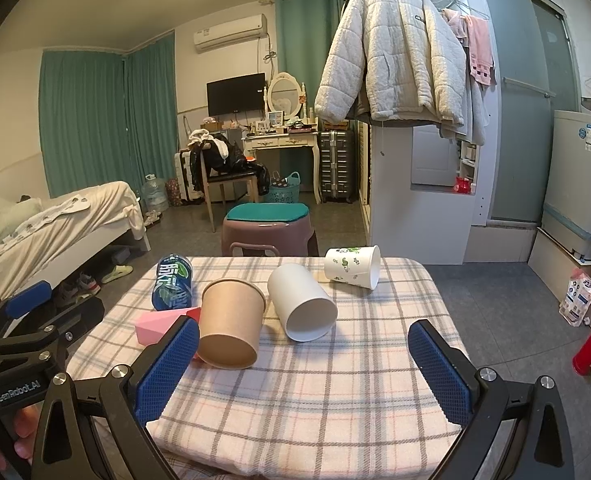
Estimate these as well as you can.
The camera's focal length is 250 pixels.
The distance between the lens and the surface at <300, 136> is 2.2 metres.
In this image, the depth of the surface at <260, 314> is roughly 0.3 metres.
The distance from the camera to the surface at <314, 196> is 2.6 metres.
Along the camera's viewing axis, the surface at <150, 236> is 2.1 metres out.
The actual distance between the surface at <314, 196> and the surface at <260, 314> is close to 2.4 metres.
From the viewpoint of this photo, the surface at <432, 194> is 1.2 metres away.
The z-distance from the camera to the surface at <119, 86> is 2.5 metres.
Judging by eye, the surface at <115, 276> is 1.4 metres from the camera.
